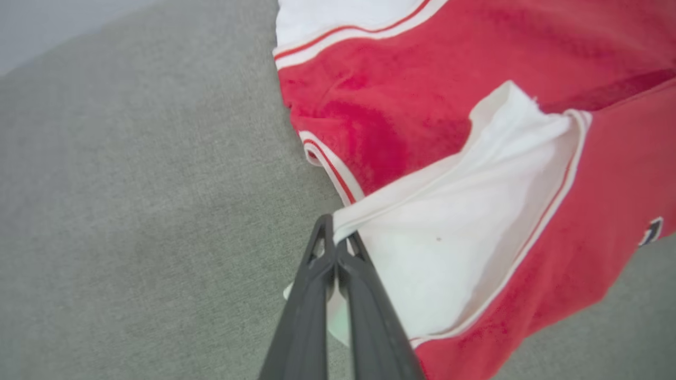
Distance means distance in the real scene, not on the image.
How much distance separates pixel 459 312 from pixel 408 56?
18.5 centimetres

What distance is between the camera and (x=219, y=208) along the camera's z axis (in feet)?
0.632

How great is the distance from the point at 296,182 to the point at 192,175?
0.084 m

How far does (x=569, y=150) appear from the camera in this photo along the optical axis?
0.167 metres

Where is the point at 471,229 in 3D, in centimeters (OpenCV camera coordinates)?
(8.3, 3.1, 15.9)

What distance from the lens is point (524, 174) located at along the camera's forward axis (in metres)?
0.164

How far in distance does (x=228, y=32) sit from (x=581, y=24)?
0.978 ft

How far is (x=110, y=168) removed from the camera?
21.3 cm

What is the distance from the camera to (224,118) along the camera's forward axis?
21.1cm

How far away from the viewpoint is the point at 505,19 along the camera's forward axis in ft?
0.658

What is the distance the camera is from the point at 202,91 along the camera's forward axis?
221 millimetres

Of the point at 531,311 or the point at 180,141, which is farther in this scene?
the point at 180,141

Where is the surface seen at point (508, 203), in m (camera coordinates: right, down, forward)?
(0.110, 0.016, 0.164)

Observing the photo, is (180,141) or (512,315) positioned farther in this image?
(180,141)

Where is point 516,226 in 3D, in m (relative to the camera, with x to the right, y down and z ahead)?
(0.117, 0.030, 0.165)

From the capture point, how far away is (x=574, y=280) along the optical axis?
0.549ft

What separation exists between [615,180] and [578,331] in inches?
4.24

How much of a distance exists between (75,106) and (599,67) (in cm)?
46.3

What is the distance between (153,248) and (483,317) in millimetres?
237

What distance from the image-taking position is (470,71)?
0.644 ft
